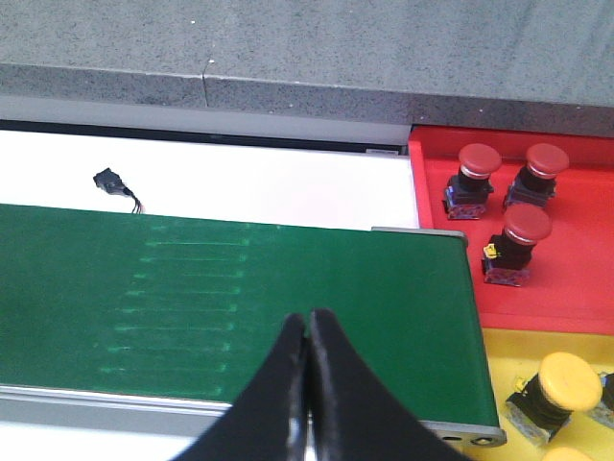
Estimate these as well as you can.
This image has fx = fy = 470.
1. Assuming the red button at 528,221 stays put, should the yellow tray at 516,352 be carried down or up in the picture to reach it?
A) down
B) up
B
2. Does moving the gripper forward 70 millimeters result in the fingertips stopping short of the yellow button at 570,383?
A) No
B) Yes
B
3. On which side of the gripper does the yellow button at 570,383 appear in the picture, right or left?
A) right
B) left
A
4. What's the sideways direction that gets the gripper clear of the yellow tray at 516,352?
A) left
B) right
A
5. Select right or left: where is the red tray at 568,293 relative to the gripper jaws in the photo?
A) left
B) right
B
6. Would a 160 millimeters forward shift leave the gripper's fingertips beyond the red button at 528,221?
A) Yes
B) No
B
